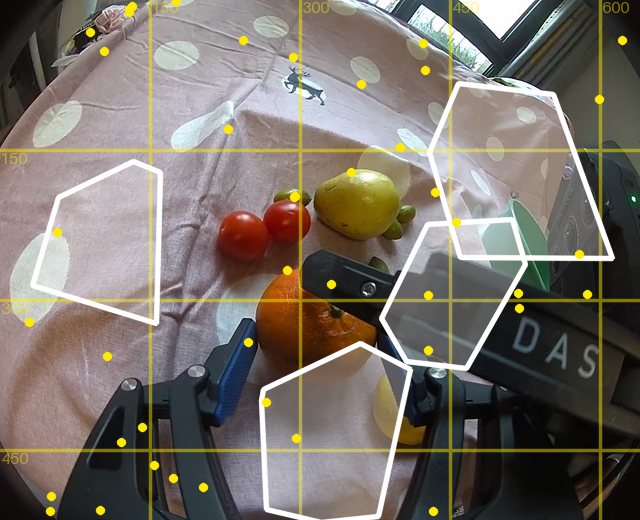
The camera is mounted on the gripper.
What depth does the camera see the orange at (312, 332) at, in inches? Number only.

3.9

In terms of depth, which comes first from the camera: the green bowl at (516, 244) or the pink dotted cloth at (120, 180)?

pink dotted cloth

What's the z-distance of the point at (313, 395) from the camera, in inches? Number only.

5.1

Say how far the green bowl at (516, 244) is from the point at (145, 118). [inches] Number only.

15.8

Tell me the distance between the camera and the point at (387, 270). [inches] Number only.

7.1

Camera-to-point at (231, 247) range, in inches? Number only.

5.3

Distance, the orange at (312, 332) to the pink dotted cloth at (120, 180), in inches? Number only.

7.2

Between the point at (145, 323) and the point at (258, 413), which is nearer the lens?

point at (145, 323)

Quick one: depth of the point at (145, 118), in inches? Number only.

6.6

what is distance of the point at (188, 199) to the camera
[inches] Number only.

4.9

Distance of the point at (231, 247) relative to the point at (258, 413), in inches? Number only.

3.7

